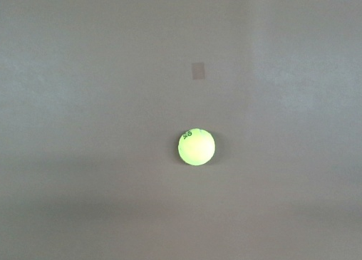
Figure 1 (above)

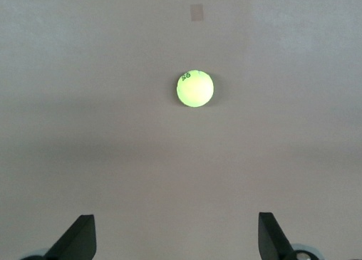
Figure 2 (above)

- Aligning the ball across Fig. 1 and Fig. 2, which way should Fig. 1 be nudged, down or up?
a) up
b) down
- a
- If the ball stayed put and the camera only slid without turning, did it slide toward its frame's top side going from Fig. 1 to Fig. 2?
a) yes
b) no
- b
